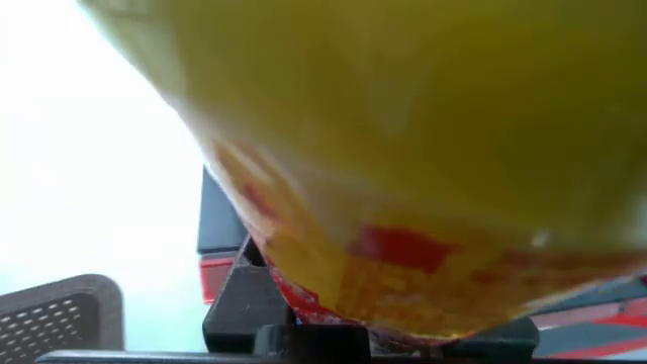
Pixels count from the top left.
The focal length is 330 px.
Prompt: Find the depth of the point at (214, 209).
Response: 29.9 cm

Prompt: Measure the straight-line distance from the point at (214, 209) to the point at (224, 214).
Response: 1.2 cm

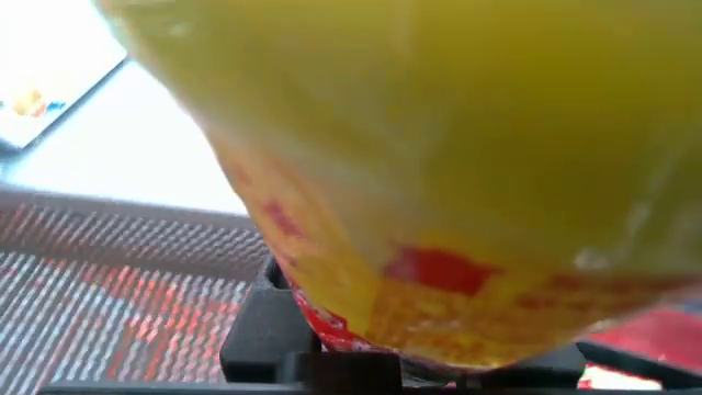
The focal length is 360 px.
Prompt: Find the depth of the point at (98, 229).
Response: 33.8 cm

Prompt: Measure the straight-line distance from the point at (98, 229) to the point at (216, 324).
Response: 14.5 cm

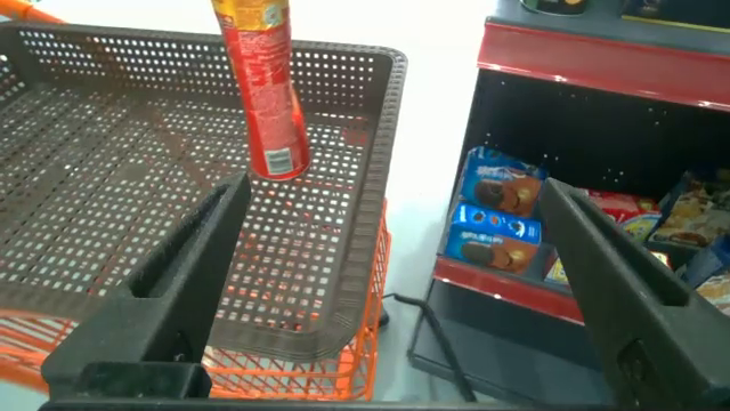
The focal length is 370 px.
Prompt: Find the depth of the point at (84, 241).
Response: 36.2 cm

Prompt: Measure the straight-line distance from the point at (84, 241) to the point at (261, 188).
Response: 17.7 cm

